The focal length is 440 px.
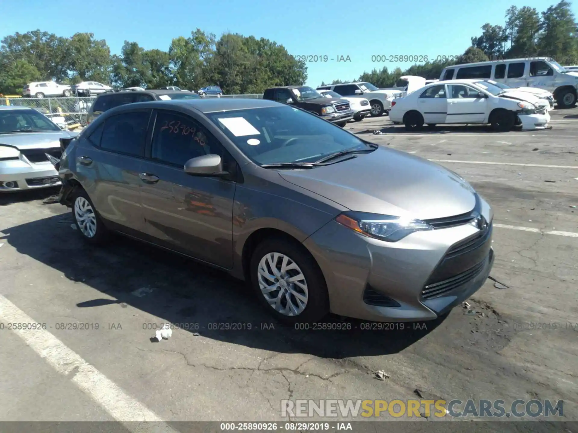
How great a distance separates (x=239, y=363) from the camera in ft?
10.2

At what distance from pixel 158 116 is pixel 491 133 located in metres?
11.8

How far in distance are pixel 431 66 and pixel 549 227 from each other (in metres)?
64.8

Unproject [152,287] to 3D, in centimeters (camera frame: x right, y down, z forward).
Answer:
(-136, 71, 437)

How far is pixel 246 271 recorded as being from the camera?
3.74 m

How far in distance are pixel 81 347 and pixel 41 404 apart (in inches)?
24.9

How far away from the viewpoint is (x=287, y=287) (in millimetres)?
3402

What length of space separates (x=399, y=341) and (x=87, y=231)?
4.10m

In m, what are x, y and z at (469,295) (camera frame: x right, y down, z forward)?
(1.32, 0.58, 3.21)

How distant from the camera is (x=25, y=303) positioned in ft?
13.7

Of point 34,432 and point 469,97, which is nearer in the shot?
point 34,432

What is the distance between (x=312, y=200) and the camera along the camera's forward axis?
317cm

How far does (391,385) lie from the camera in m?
2.82

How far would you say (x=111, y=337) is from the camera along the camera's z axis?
11.7 ft

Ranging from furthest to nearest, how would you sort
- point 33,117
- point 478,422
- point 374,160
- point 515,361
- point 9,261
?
point 33,117
point 9,261
point 374,160
point 515,361
point 478,422

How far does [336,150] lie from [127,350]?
250 centimetres

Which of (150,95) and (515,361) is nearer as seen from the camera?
(515,361)

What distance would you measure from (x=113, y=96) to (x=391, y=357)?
11545mm

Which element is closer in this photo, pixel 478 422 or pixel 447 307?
pixel 478 422

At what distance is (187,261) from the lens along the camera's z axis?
494 centimetres

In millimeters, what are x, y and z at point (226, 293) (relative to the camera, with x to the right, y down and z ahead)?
(-595, 735, 4164)

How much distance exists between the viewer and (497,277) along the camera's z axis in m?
4.16

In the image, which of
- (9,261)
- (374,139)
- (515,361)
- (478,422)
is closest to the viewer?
(478,422)
